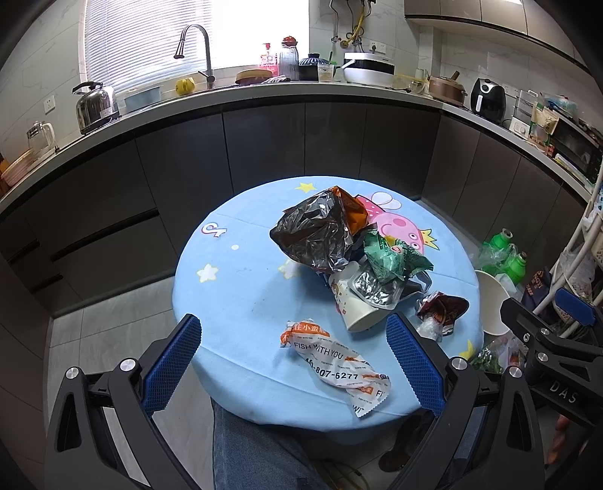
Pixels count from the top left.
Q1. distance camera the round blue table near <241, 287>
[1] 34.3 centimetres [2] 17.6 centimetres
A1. 1

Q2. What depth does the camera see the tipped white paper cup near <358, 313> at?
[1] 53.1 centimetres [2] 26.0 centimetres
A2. 2

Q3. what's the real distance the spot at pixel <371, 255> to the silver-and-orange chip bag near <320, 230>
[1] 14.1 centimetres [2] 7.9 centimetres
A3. 2

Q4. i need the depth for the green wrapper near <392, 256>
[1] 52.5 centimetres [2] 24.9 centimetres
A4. 2

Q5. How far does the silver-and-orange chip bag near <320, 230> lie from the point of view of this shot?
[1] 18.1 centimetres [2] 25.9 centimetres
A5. 2

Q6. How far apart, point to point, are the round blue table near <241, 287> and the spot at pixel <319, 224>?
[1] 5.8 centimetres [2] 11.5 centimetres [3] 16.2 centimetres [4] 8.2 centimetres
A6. 3

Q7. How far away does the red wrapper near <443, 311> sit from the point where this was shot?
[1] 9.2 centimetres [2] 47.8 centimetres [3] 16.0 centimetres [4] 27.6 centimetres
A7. 4

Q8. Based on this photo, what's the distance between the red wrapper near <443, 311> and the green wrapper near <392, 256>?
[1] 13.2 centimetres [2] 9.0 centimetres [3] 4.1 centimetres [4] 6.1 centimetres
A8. 1

